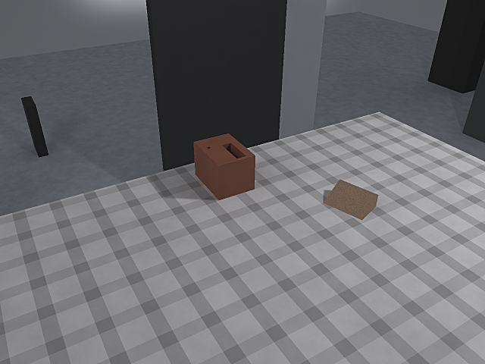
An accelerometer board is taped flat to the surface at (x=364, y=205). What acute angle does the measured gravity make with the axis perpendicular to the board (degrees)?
26

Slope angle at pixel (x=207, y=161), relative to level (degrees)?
89

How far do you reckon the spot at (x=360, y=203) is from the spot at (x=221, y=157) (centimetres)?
25

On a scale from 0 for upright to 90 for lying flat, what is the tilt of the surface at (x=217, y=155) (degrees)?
90

